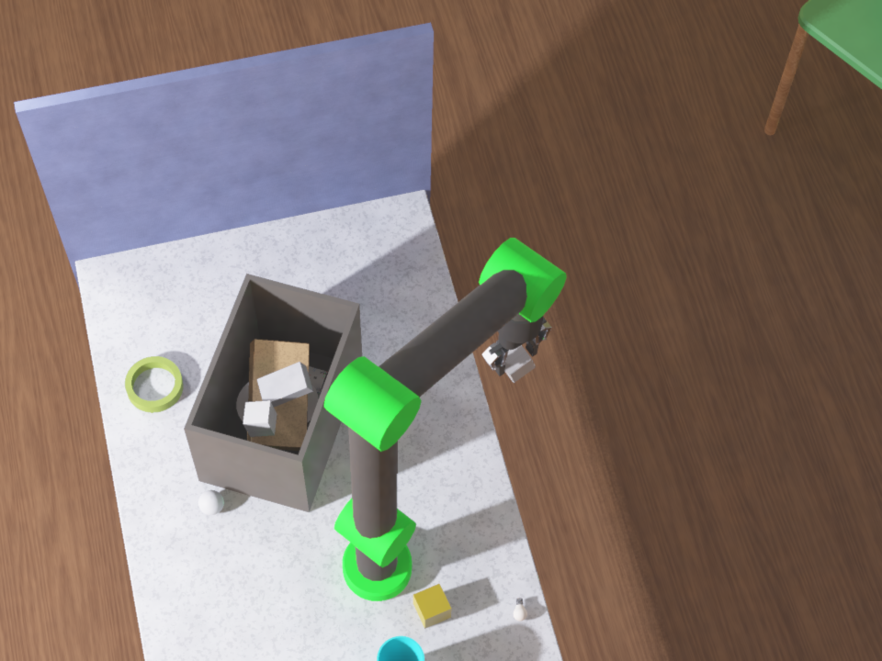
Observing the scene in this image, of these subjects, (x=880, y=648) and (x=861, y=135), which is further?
(x=861, y=135)

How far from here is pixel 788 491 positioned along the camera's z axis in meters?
3.78

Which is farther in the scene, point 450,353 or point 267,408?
point 267,408

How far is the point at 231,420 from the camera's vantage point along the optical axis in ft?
9.64

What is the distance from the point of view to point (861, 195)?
414.9cm

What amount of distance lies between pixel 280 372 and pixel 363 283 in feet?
1.19

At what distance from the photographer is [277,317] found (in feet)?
9.57

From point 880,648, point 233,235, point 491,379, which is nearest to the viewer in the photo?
point 233,235

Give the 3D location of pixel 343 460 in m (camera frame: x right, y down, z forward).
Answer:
(-0.170, 0.225, 2.911)

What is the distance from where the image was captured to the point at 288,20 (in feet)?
14.33

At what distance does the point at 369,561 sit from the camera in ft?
8.83

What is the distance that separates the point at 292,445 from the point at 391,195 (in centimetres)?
59.5

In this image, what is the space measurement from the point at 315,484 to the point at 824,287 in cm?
167.1

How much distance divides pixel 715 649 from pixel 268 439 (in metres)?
1.30

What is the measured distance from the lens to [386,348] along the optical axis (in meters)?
3.01

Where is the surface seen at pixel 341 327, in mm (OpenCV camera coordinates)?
(-171, -6, 2880)

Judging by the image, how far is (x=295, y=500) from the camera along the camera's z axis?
2.83 metres

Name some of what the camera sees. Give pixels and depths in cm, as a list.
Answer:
- bulb (520, 610): 276.6 cm
- ball (210, 502): 282.6 cm
